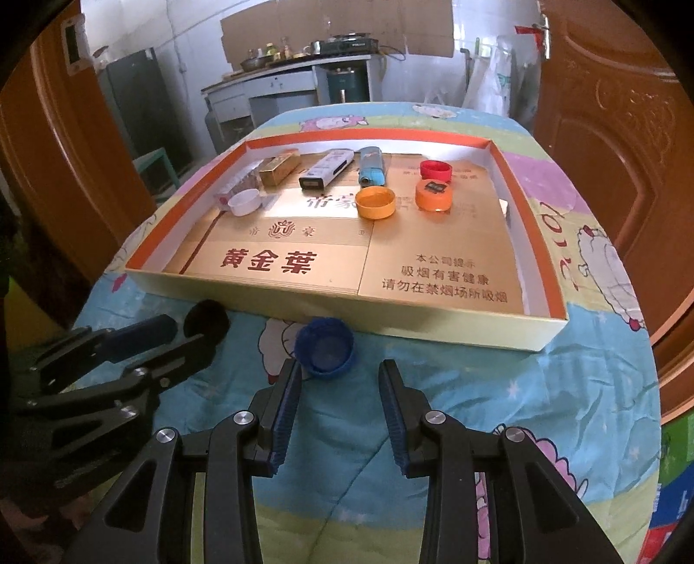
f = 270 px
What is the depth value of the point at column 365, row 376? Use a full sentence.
The point at column 365, row 376 lies at roughly 0.128 meters from the camera.
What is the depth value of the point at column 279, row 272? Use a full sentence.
The point at column 279, row 272 lies at roughly 0.178 meters from the camera.
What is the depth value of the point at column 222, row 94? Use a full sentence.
The point at column 222, row 94 lies at roughly 1.337 meters from the camera.
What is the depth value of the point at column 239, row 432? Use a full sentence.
The point at column 239, row 432 lies at roughly 0.071 meters from the camera.
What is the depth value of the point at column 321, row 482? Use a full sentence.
The point at column 321, row 482 lies at roughly 0.099 meters from the camera.
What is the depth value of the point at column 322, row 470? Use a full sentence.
The point at column 322, row 470 lies at roughly 0.103 meters from the camera.
